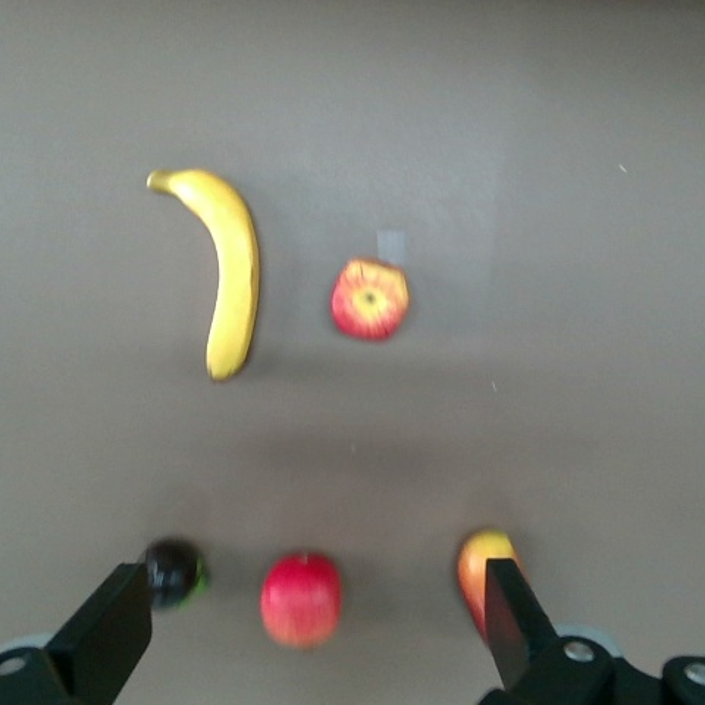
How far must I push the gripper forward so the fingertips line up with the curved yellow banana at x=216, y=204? 34.0 cm
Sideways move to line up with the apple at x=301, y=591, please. 4.1 cm left
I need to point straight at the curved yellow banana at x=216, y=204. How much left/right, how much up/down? 11.1 cm left; 16.5 cm up
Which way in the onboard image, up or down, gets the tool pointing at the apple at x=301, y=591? Down
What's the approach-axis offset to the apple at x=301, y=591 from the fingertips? 33.7 cm
